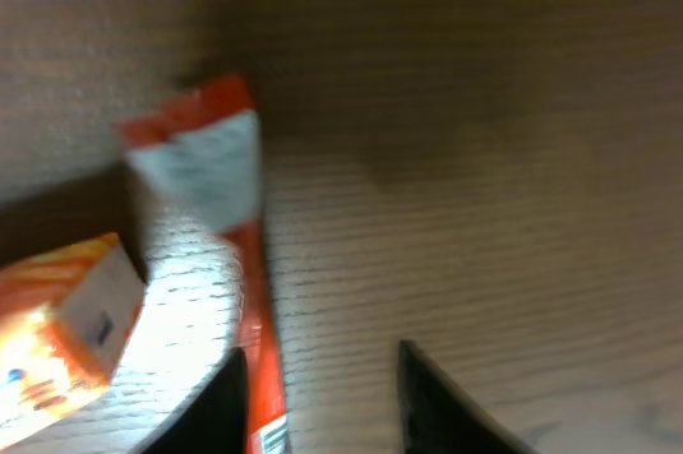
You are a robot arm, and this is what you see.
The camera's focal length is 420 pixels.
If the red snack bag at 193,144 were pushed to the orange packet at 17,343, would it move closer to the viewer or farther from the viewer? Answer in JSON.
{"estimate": "closer"}
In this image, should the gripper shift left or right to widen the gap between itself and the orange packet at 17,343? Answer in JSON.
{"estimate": "right"}
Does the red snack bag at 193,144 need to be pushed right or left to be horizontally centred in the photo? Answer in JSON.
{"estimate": "right"}
